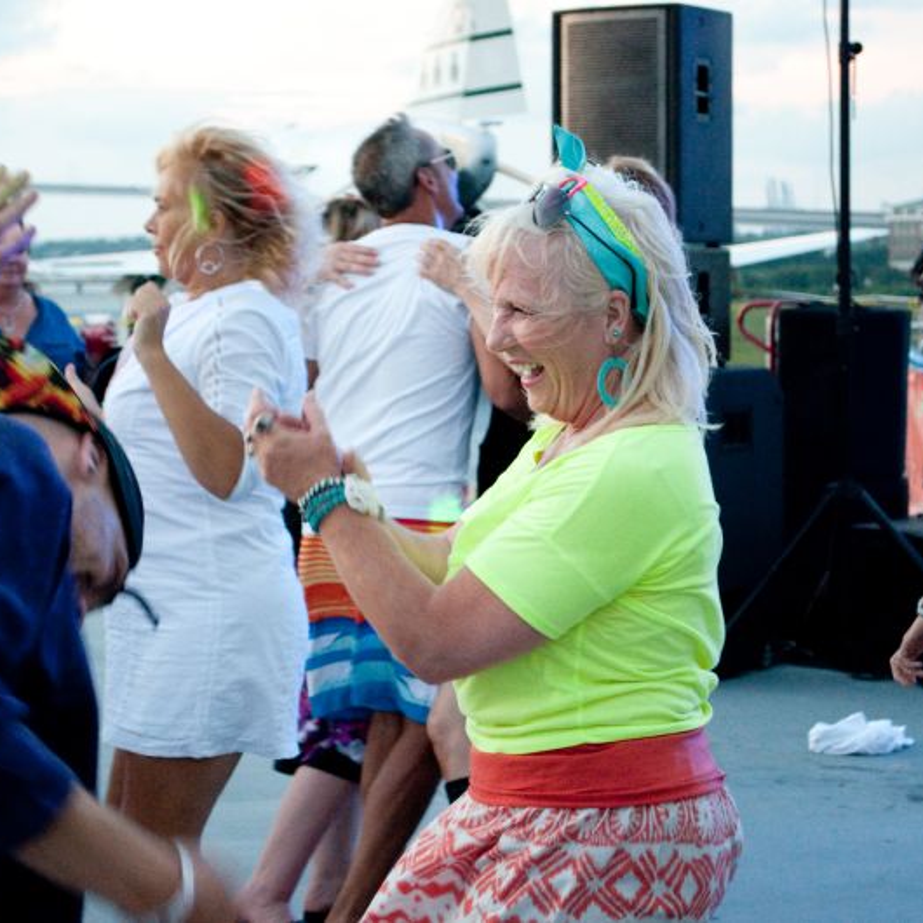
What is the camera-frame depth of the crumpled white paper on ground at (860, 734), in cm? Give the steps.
Opposite edges: (807, 737), (913, 738)
Physical size across the line of sight ≈ 35.0 cm
Size in pixels = √((913 − 807)² + (738 − 737)²) = 106 px
Focal length ≈ 1730 px
Depth = focal length × physical size / size in pixels = 1730 × 35.0 / 106 = 571.2 cm
